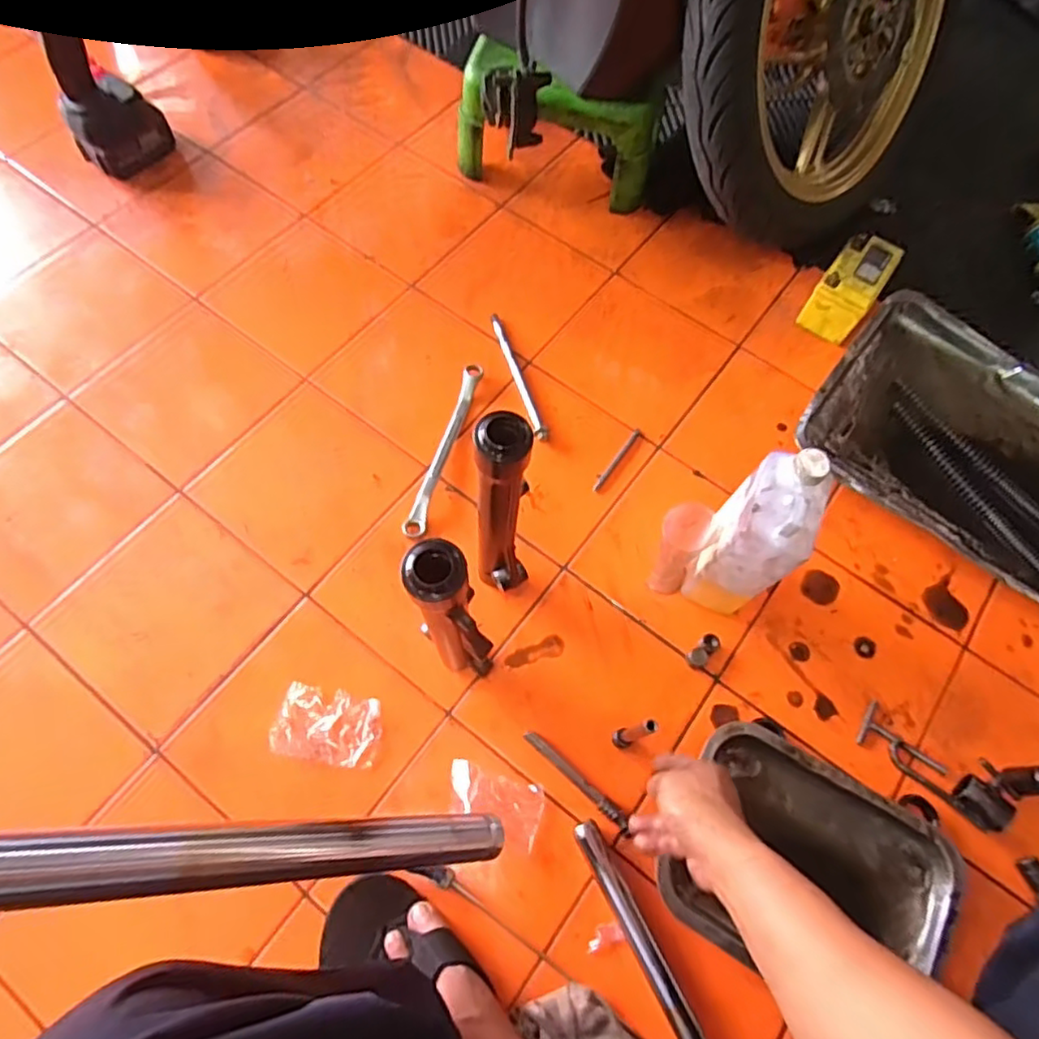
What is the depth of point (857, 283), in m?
0.816
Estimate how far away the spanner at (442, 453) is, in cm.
76.8
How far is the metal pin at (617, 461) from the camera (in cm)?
77.6
